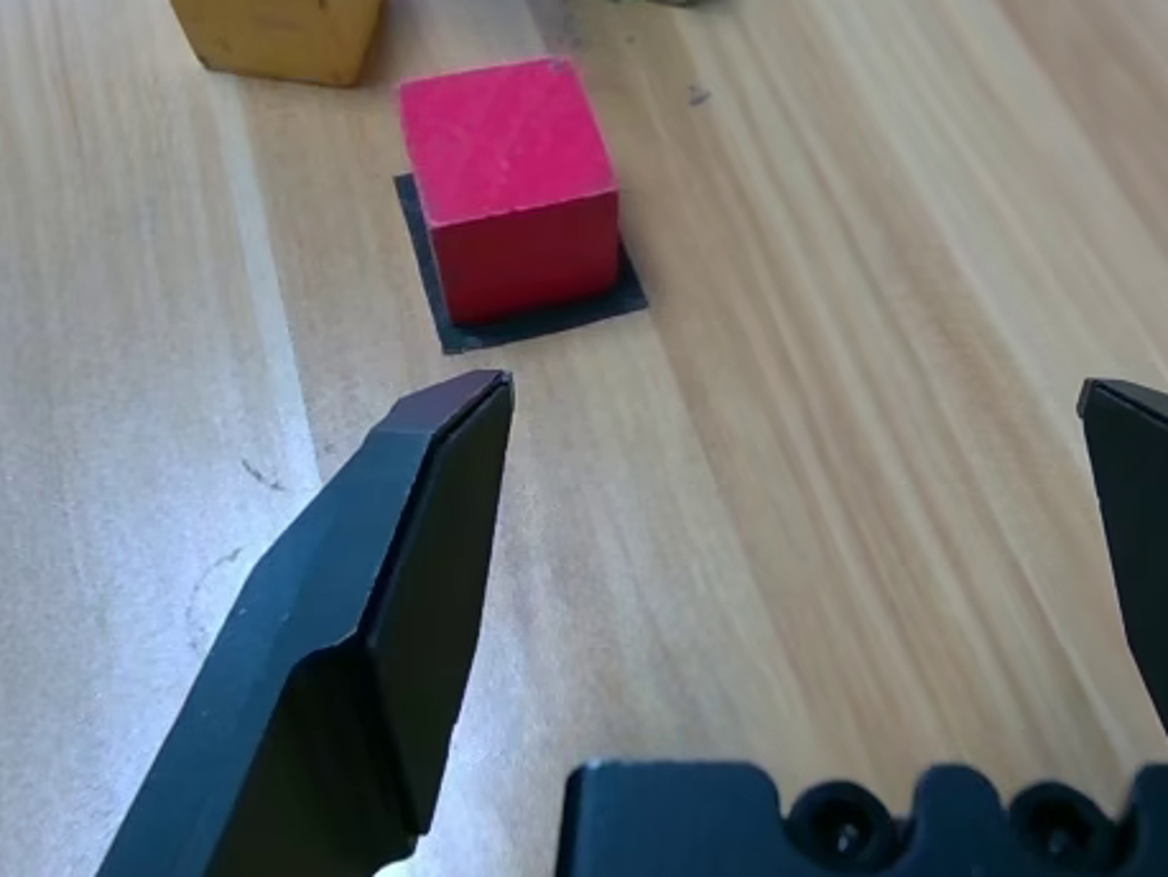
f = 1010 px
A grasp on the red block at (x=516, y=184) requires a jaw opening of about 4.0 centimeters.
The estimated depth of the red block at (x=516, y=184) from the camera is 20.8 centimeters.
